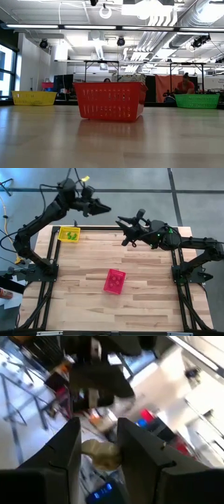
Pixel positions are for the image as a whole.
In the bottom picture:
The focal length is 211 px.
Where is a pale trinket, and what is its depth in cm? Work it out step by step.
Position in the image: (103, 454)
Opposite edges: (98, 469), (103, 441)
Apparent span = sqrt((103 - 98)^2 + (469 - 441)^2) = 28 px
True span: about 1.2 cm
Depth = focal length * true span / apparent span = 211 * 1.2 / 28 = 9.0 cm
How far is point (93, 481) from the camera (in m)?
3.292
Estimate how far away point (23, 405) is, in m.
3.158
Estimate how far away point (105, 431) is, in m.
5.535
